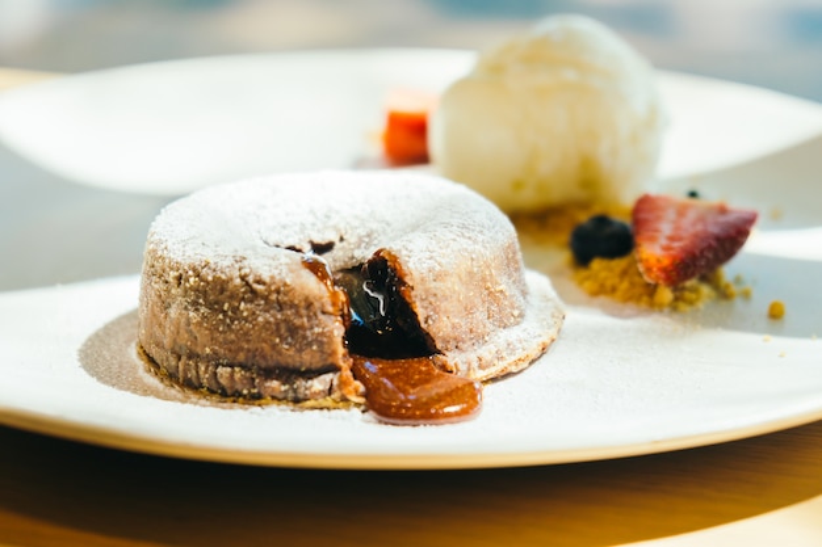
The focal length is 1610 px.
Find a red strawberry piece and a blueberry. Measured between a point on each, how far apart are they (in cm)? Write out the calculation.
Red strawberry piece: pixel (686, 236), depth ≈ 34.4 cm
Blueberry: pixel (600, 239), depth ≈ 36.0 cm
Difference across the image ≈ 1.6 cm
Depth difference = 36.0 - 34.4 = 1.6 cm
Distance = √(difference across the image² + depth difference²) = √(1.6² + 1.6²) = 2.3 cm
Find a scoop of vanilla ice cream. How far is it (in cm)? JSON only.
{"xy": [553, 118], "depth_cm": 39.7}
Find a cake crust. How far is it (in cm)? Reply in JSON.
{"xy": [300, 318], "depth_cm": 28.1}
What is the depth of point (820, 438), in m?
0.277
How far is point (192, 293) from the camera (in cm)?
28.8
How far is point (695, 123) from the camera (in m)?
0.450
